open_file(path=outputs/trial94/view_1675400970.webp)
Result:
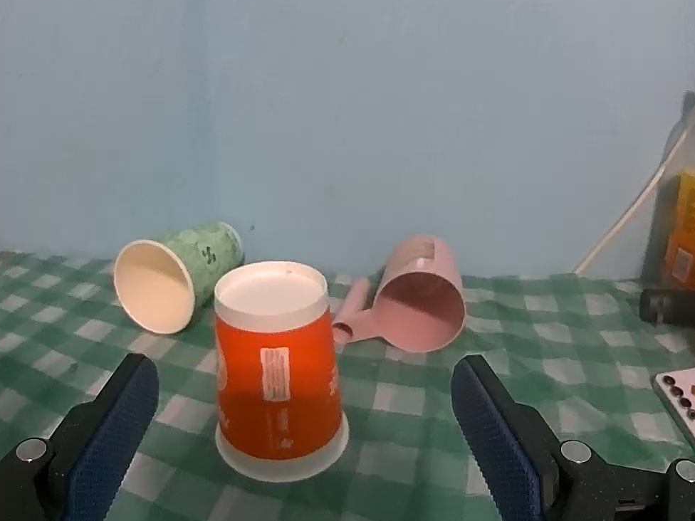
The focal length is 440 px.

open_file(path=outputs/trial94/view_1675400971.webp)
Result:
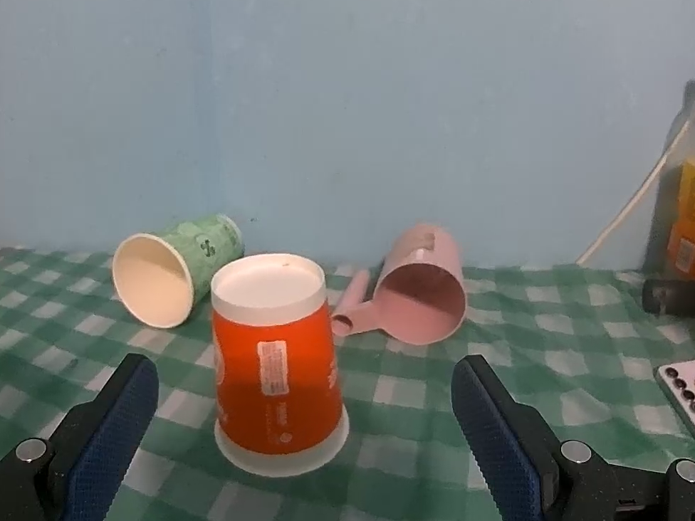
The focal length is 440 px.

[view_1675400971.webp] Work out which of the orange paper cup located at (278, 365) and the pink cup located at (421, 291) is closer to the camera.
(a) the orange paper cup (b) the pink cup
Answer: (a)
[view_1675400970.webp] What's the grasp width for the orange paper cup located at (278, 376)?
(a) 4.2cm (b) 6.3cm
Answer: (b)
